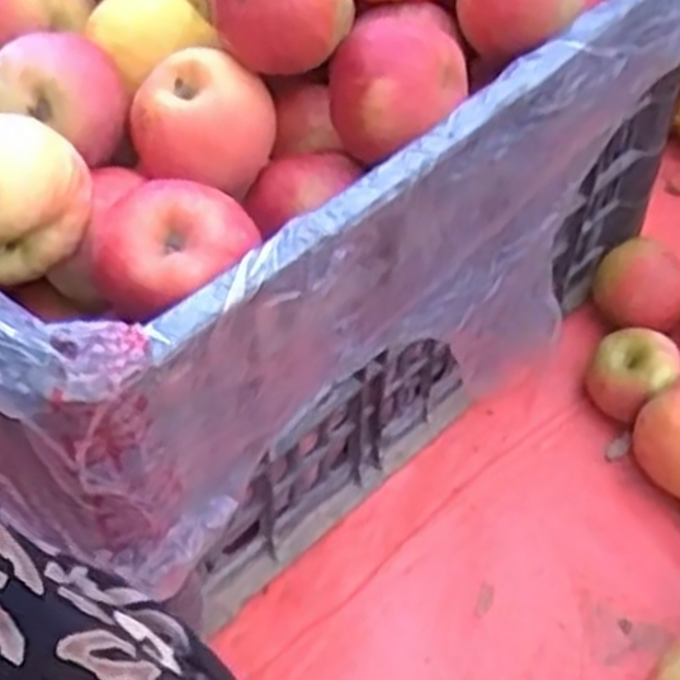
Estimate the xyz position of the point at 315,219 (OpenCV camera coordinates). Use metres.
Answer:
(-0.011, -0.054, 0.469)

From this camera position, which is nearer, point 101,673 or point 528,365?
point 101,673

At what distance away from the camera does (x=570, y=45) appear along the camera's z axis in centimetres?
54.2

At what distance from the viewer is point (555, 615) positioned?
26.04 inches

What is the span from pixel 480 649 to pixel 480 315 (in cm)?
20.5

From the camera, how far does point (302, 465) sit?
0.641 metres

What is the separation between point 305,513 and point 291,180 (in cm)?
25.3

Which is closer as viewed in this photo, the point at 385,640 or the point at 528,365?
the point at 385,640

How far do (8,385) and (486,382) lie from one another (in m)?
0.387

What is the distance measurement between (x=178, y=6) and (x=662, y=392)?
390 millimetres

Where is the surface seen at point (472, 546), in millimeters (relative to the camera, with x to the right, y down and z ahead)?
(88, 136, 694)

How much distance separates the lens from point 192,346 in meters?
0.444

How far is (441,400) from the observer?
0.749 m

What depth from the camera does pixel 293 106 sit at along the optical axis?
2.013 feet

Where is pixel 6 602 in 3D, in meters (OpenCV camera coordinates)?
(-0.098, 0.077, 0.314)

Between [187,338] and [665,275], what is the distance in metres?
0.438

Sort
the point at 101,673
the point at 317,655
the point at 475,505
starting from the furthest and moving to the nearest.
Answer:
the point at 475,505 > the point at 317,655 > the point at 101,673

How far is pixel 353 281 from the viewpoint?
1.686ft

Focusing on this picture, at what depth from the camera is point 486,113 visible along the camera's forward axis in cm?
51.8

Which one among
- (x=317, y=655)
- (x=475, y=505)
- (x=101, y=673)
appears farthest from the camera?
(x=475, y=505)

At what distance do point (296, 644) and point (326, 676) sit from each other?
2.7 cm

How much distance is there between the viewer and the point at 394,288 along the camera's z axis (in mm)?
544
